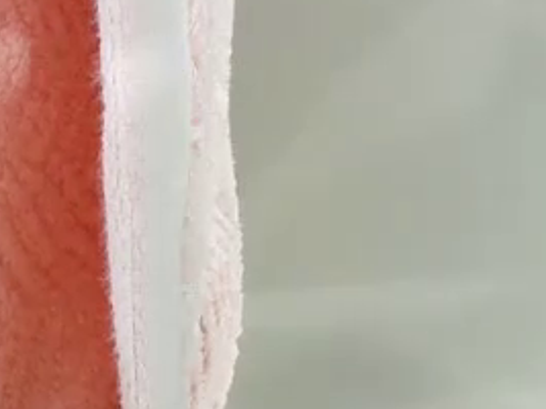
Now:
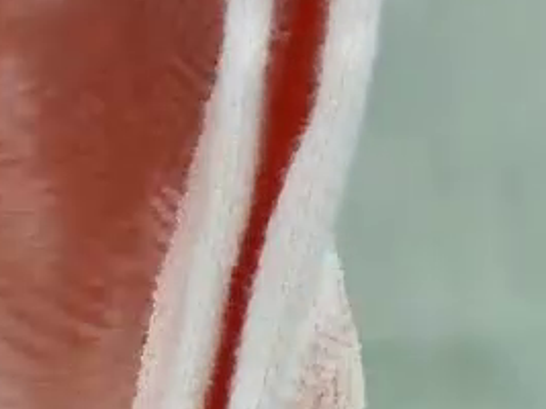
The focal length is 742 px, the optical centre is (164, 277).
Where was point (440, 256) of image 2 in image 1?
[302, 268]
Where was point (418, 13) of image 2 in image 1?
[255, 26]
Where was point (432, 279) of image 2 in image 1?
[297, 291]
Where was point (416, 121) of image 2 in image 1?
[263, 135]
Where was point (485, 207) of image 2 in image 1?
[343, 214]
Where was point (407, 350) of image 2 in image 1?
[281, 365]
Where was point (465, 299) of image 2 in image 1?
[333, 308]
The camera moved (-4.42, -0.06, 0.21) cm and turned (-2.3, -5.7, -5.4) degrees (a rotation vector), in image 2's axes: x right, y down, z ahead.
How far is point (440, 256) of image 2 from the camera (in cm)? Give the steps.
In image 1: (302, 268)
Lens distortion: too large to triangulate
Depth ≈ 47.5 cm
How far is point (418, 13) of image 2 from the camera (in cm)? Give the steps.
In image 1: (255, 26)
Lens distortion: too large to triangulate
Depth ≈ 43.8 cm
